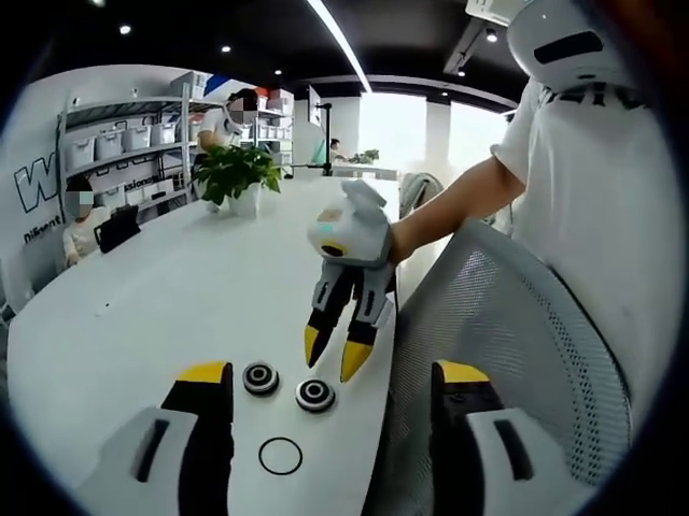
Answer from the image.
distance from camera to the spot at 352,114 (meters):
4.8
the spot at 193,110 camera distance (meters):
2.0
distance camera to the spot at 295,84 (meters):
4.1
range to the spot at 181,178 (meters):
2.3
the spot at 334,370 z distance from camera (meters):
0.3
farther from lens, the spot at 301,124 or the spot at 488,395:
spot at 301,124
